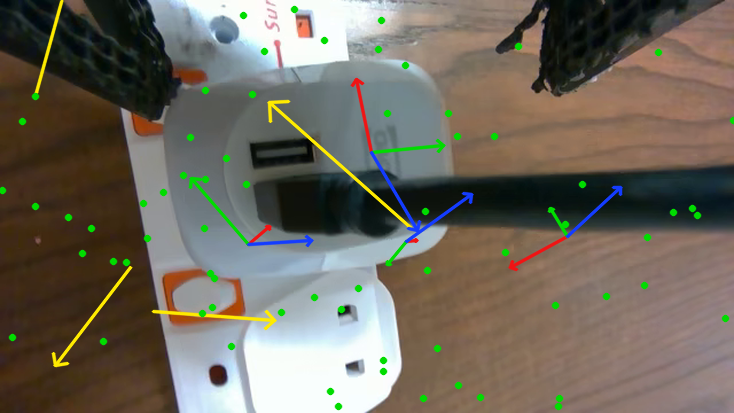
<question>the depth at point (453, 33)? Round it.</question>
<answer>Looks like 16 cm.</answer>
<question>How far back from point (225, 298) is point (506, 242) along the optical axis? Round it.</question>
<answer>Point (506, 242) is farther by 7 cm.</answer>
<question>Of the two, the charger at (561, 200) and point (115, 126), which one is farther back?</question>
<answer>Point (115, 126), by depth.</answer>
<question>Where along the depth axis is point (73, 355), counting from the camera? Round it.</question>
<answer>11 cm.</answer>
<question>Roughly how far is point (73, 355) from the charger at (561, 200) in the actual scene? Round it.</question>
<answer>They're about 14 cm apart.</answer>
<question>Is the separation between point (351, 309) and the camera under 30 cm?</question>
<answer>yes</answer>
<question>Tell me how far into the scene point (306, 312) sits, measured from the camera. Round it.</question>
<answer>11 cm, roughly.</answer>
